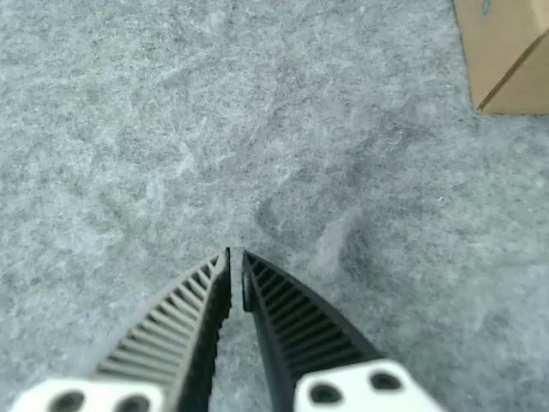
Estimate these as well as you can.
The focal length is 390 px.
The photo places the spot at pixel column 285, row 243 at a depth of 15.4 cm.
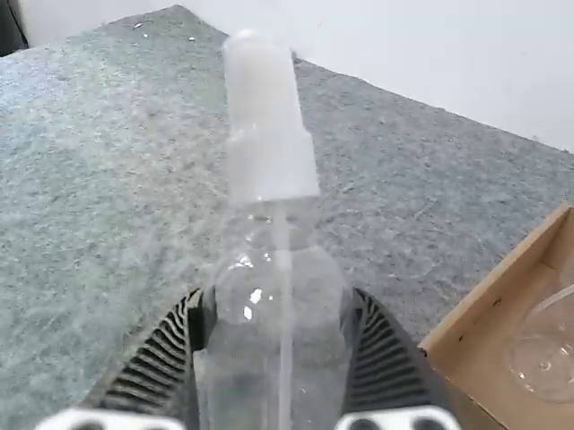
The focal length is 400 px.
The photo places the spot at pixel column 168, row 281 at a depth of 29.0 cm.
